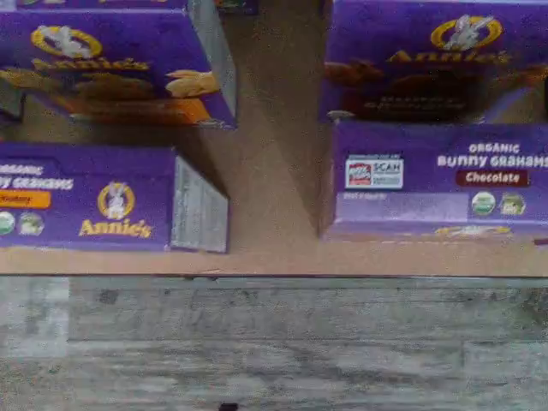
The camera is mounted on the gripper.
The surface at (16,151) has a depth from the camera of 235 millimeters.
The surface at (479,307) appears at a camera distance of 487 millimeters.
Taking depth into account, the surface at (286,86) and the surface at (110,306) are 266 millimeters apart.
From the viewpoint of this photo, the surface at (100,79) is 322 millimeters away.
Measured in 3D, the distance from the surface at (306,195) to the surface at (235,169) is 64 millimeters.
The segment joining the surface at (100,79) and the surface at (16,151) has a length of 104 millimeters.
